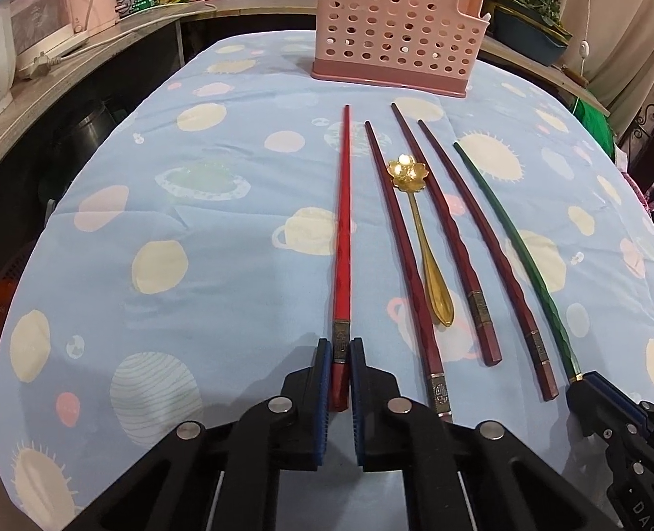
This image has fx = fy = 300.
Input: Please tell me the depth of point column 457, row 306 as seen from the camera. Answer in cm.
Output: 14.3
Input: Please tell me the depth of point column 259, row 213 as seen from the camera. Answer in cm.
Output: 16.7
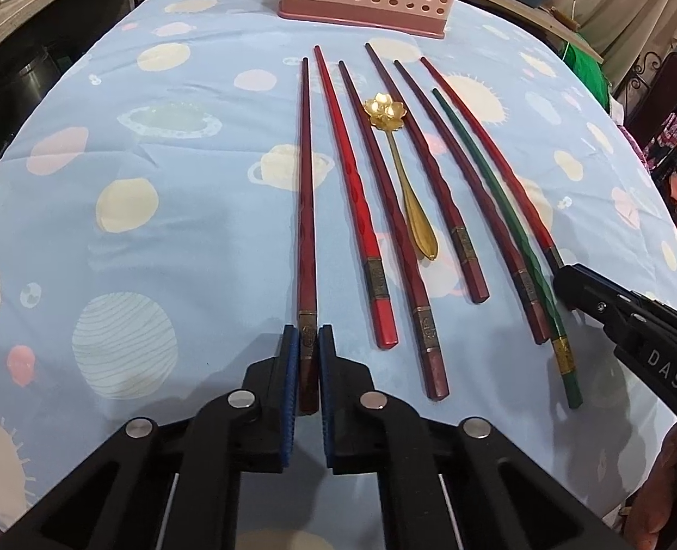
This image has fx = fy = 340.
Input: Please tell me the depth of point column 507, row 307 as seen from the camera. Answer in cm.
Output: 15.4
Input: Please tell me the depth of point column 494, row 361 as seen from the camera. Answer in cm.
Output: 14.0
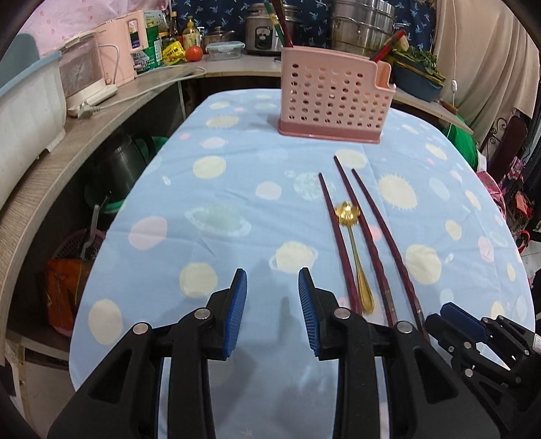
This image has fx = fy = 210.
Input: Please tell me the depth of point column 192, row 88 as seen from the camera. Answer in cm.
Output: 62.9
Input: Please tell me the depth of point column 138, row 348 as seen from the camera. Answer in cm.
Output: 5.2
